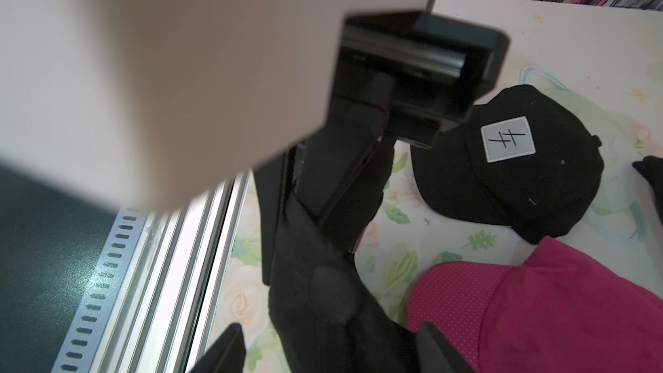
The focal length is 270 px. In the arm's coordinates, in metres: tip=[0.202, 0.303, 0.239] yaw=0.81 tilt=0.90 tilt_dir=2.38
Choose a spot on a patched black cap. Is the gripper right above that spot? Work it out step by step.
Patched black cap: pixel (515, 163)
Going straight down, the gripper lands at: (329, 315)
Gap right in the image ≈ 0.216 m
Gap up in the image ≈ 0.152 m
Image right, in the arm's axes = (cos(yaw), sin(yaw)) = (cos(0.81), sin(0.81)) = (0.689, 0.724)
Image up, in the arm's axes = (-sin(yaw), cos(yaw)) = (-0.724, 0.689)
Move = gap right · image right + gap up · image up = 0.216 · (0.689, 0.724) + 0.152 · (-0.724, 0.689) = (0.039, 0.261) m
Goal = tip + move = (0.202, 0.303) + (0.039, 0.261) = (0.241, 0.564) m
Distance to move = √(0.039² + 0.261²) = 0.264 m
Lined up (within 0.02 m)? 0.264 ≥ 0.02, so no
